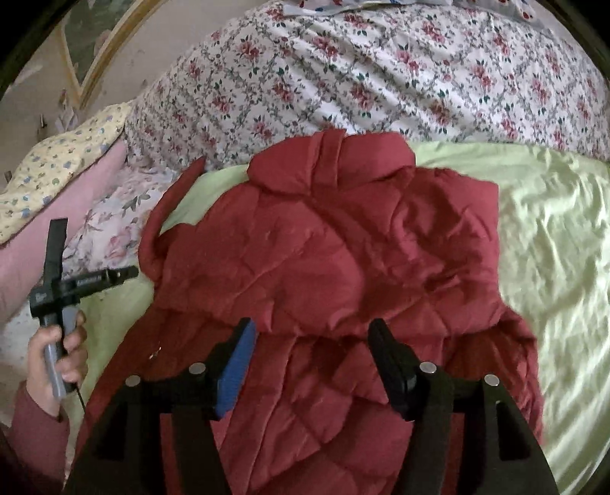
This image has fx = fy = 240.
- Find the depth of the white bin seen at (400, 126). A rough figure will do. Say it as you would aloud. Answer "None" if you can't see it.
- None
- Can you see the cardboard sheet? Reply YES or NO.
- NO
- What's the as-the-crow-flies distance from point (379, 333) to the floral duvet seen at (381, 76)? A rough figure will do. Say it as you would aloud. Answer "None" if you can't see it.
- forty-one centimetres
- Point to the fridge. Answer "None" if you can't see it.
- None
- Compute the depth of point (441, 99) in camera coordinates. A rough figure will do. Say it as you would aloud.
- twenty-eight centimetres
